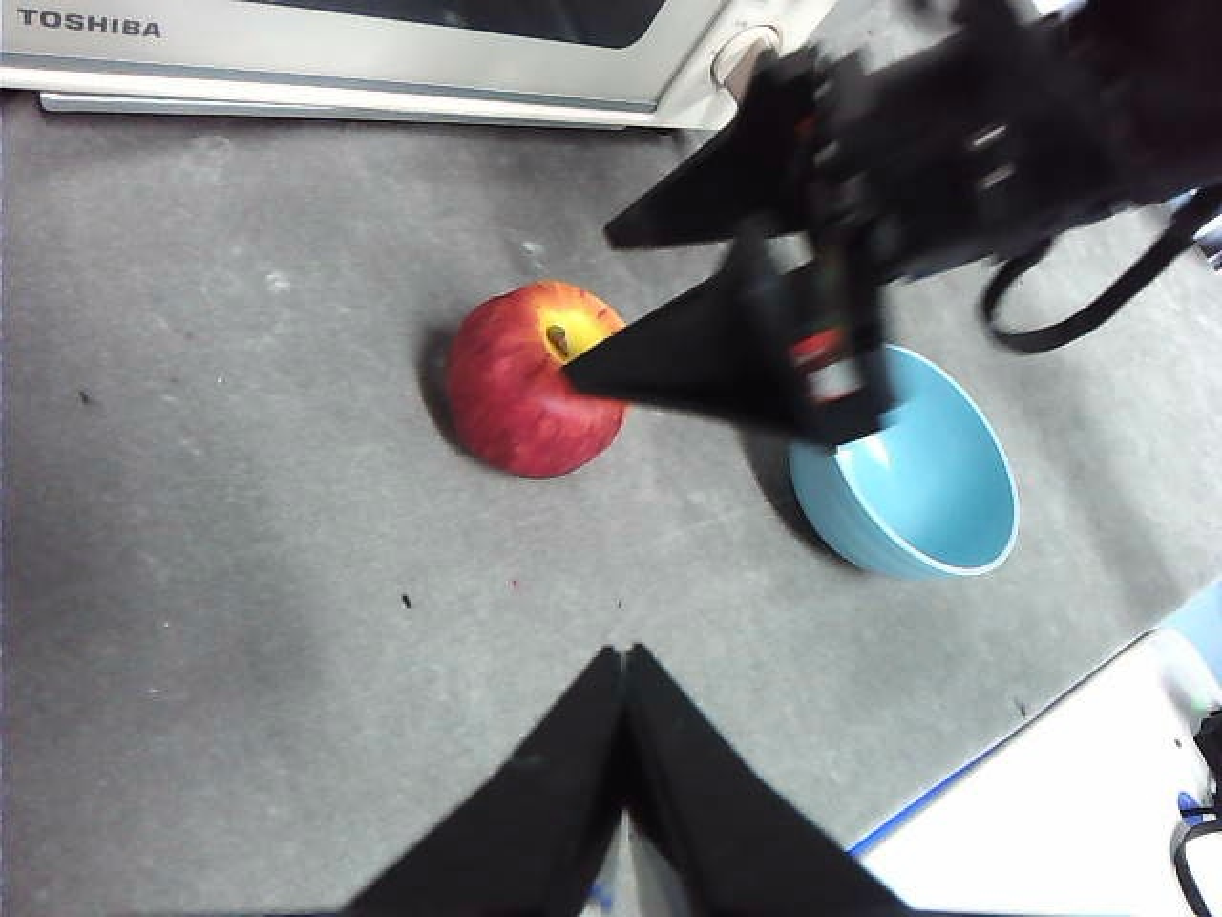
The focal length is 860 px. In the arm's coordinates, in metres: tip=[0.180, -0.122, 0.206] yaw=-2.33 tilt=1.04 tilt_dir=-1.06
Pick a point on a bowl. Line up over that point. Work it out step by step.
Bowl: pixel (913, 480)
Spot straight below the gripper: (343, 881)
Offset right in the picture: about 0.262 m
Offset up in the picture: about 0.212 m
Picture right, in the arm's axes = (cos(yaw), sin(yaw)) = (cos(-2.33), sin(-2.33)) = (-0.688, -0.725)
Picture up, in the arm's axes = (-sin(yaw), cos(yaw)) = (0.725, -0.688)
Move = offset right * picture right + offset up * picture up = 0.262 * (-0.688, -0.725) + 0.212 * (0.725, -0.688) = (-0.027, -0.336) m
Target = tip + move = (0.180, -0.122) + (-0.027, -0.336) = (0.153, -0.458) m
Distance to move = sqrt((-0.027)^2 + (-0.336)^2) = 0.337 m
Lined up before moving (within 0.02 m)? 0.337 >= 0.02, so no
